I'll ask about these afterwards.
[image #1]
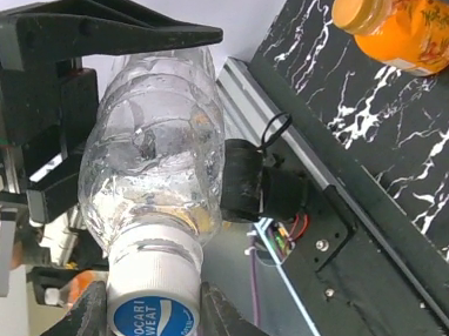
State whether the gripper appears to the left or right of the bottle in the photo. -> left
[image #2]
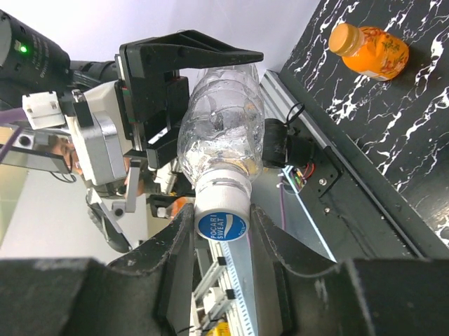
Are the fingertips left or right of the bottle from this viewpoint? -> left
